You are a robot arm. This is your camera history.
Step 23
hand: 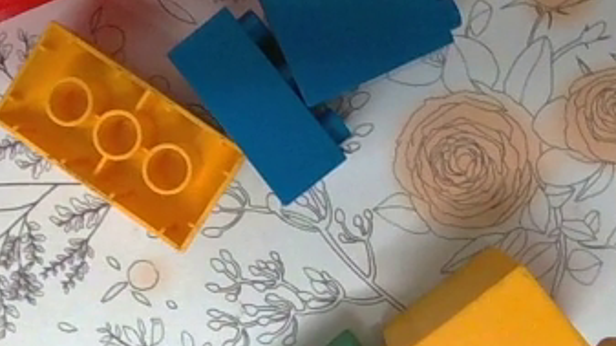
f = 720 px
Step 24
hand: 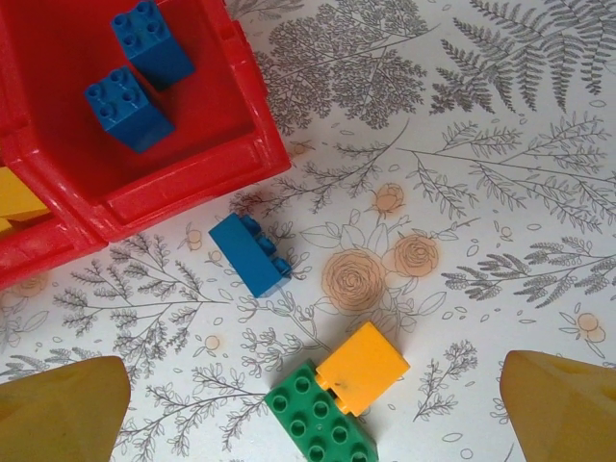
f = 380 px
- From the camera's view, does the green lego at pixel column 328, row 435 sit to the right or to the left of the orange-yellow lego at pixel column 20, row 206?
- right
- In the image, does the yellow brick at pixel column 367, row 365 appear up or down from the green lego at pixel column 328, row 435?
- up
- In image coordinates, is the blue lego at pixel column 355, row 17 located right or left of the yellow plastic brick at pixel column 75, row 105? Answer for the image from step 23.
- right
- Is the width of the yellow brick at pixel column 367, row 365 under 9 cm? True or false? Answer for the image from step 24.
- true
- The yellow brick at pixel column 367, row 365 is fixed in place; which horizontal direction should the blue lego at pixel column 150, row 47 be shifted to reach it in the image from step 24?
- right
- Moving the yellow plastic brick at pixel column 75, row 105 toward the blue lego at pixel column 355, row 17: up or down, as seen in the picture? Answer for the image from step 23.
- up
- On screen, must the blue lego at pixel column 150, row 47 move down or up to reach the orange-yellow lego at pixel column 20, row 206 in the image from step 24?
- down
